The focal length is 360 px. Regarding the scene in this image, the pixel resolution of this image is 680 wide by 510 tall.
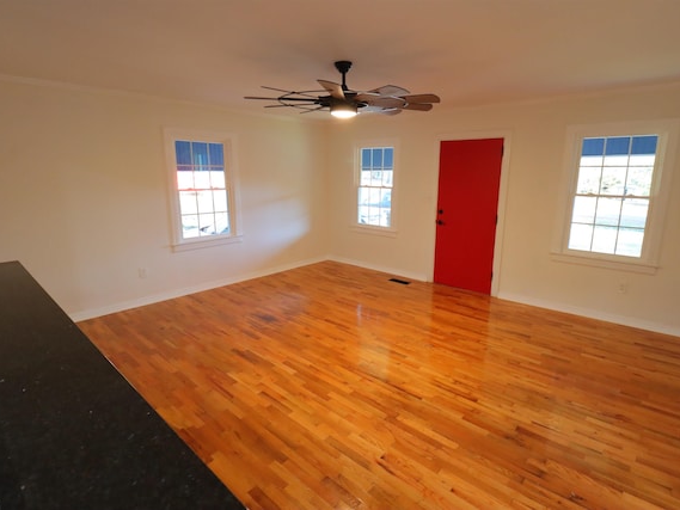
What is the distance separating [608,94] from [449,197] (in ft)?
6.71

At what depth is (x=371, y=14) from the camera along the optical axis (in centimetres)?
200

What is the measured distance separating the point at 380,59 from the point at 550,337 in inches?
120

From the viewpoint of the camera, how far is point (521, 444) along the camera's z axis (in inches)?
85.4

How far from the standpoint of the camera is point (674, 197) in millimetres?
3427

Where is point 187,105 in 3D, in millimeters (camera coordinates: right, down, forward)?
(-1877, -1844, 4599)

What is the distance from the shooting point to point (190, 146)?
4.82m

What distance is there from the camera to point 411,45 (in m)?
2.47

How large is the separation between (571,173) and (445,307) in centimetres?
210

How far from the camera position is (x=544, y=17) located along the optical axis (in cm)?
198

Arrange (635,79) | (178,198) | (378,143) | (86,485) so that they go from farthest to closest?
1. (378,143)
2. (178,198)
3. (635,79)
4. (86,485)

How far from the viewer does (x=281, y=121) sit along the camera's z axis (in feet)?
18.6

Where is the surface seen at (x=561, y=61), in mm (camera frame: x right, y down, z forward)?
(1710, -1494, 2733)

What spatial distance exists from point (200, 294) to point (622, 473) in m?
4.60

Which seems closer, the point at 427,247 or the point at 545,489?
the point at 545,489

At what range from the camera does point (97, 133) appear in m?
4.01

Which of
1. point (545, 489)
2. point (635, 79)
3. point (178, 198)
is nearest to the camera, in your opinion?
point (545, 489)

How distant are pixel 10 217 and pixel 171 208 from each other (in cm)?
148

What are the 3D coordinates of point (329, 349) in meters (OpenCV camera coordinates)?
(-0.09, 0.87, 3.38)

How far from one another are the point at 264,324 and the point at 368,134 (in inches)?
137

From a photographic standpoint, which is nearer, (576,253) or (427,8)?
(427,8)

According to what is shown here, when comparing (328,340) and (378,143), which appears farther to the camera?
(378,143)

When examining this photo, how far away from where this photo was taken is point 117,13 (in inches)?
82.8
